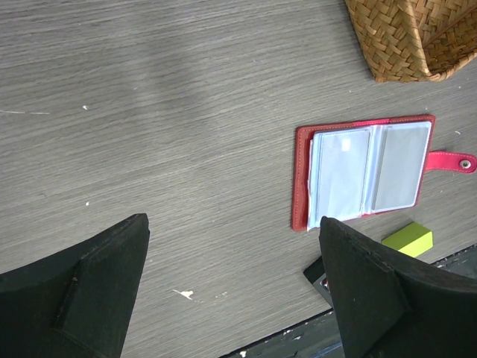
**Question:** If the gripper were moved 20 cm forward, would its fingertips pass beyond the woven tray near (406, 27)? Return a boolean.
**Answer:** true

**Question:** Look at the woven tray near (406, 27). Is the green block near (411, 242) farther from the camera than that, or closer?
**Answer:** farther

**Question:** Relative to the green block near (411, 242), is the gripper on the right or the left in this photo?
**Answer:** left

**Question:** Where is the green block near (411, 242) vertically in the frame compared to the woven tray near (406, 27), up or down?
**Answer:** down

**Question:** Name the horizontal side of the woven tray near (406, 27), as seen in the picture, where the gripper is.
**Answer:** left

